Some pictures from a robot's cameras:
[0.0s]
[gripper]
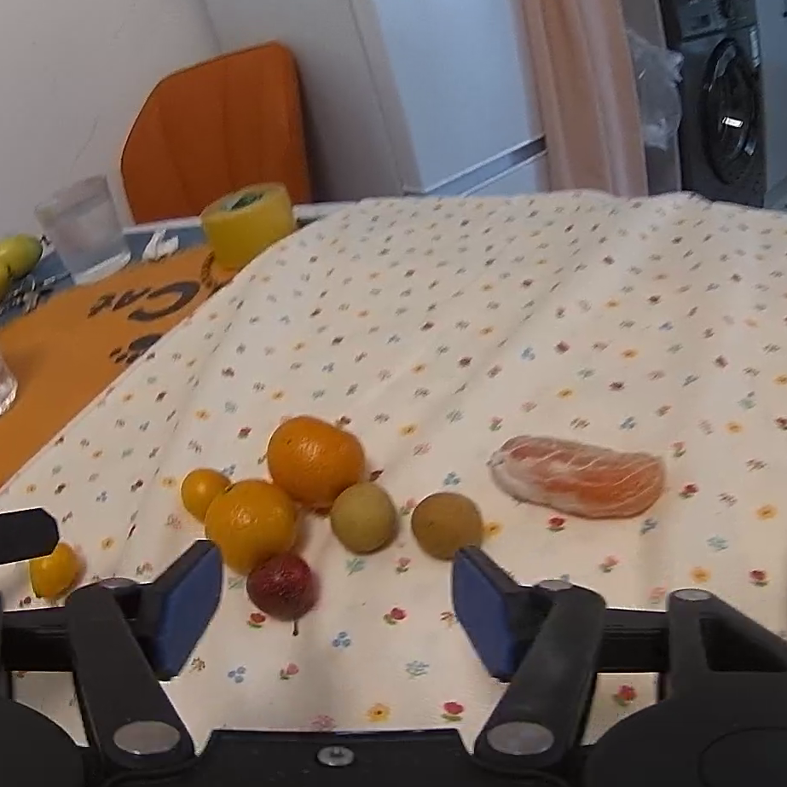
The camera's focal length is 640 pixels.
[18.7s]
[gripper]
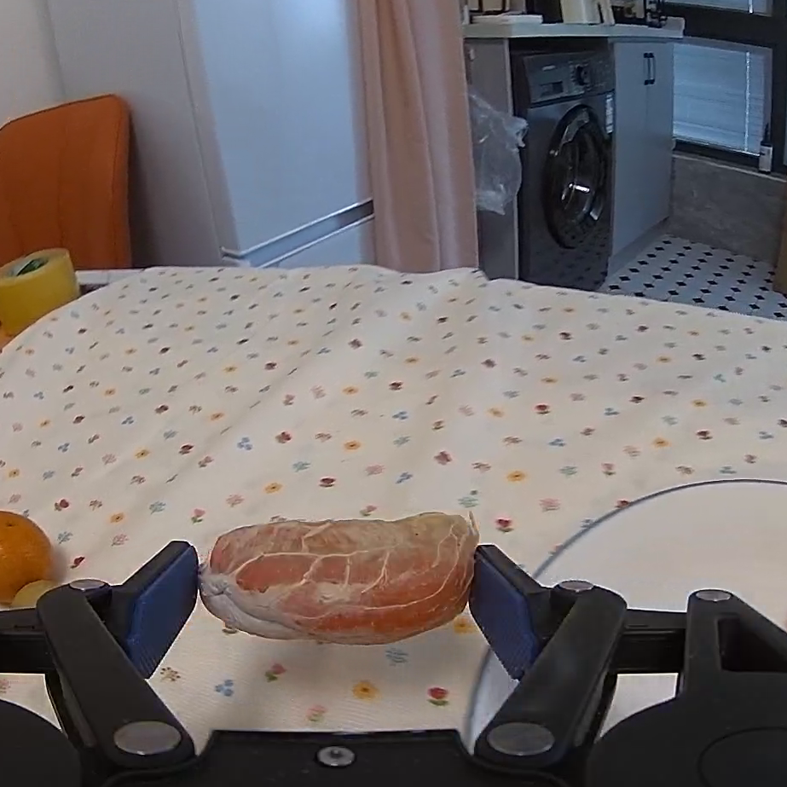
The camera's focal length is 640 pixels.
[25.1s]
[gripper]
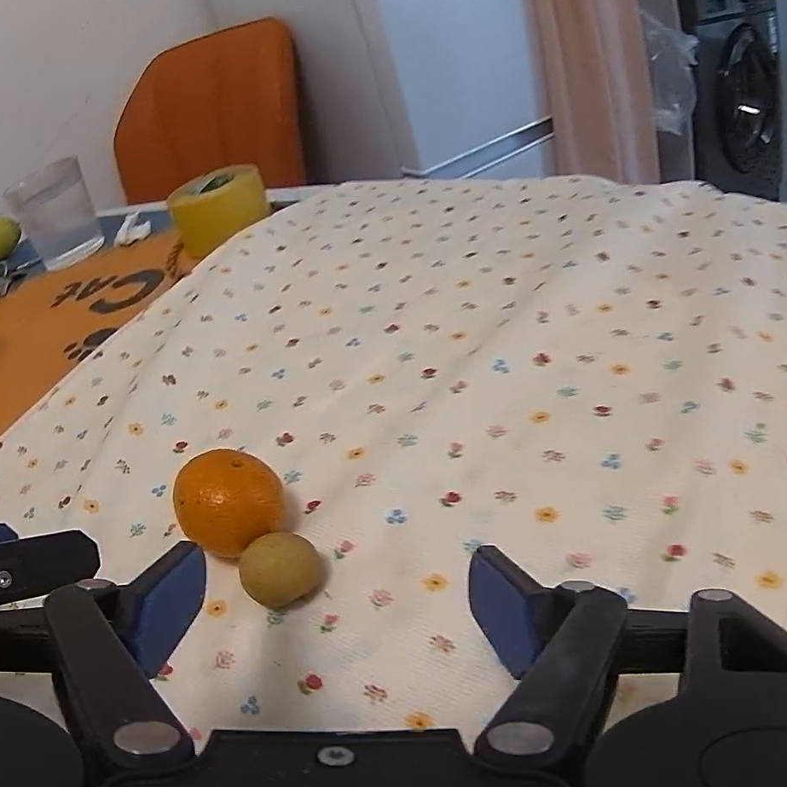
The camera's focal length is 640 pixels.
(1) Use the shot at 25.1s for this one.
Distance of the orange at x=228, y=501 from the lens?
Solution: The depth is 223 mm.
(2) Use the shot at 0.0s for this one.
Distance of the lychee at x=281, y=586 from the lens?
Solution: It's about 232 mm away.
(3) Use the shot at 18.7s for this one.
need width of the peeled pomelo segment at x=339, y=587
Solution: Probably around 27 mm.
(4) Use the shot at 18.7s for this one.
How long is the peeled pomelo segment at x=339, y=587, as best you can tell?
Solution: Probably 57 mm.
